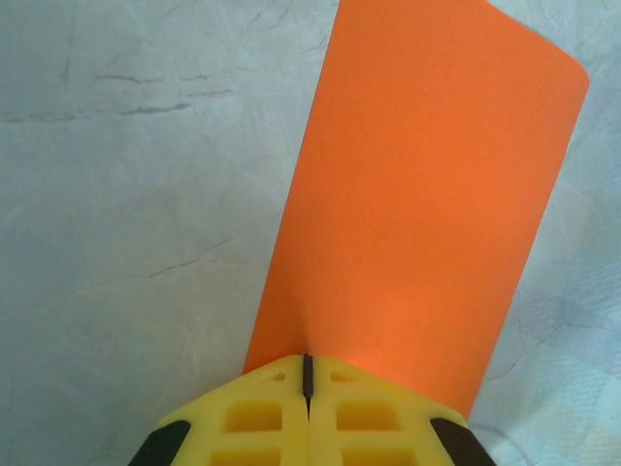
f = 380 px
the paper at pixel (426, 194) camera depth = 9.9 cm
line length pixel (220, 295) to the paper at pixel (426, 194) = 5.8 cm
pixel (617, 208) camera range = 18.4 cm
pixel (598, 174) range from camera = 16.0 cm
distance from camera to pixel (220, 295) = 7.5 cm
